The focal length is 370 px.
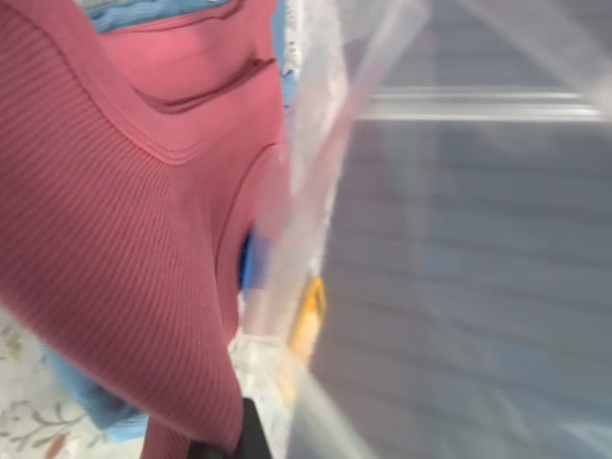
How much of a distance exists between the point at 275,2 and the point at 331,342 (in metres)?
0.481

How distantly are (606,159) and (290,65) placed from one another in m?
0.518

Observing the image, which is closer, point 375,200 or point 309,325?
point 309,325

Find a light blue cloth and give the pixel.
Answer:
[96,411]

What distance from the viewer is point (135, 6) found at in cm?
14.3

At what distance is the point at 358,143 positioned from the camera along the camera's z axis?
722 millimetres

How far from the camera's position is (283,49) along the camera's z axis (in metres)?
0.303

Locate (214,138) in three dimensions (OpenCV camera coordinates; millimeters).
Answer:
(-48, -44, 187)

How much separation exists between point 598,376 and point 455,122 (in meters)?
0.381

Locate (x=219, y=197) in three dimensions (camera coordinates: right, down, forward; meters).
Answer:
(-0.049, -0.017, 0.204)

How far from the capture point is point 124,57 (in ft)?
0.443

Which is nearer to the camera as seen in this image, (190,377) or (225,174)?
(190,377)

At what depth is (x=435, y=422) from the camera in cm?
56.5

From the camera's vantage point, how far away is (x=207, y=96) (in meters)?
0.185

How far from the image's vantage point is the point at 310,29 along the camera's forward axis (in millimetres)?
407

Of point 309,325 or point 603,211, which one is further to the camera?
point 603,211

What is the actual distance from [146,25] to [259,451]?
0.151 metres

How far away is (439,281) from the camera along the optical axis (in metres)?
0.620
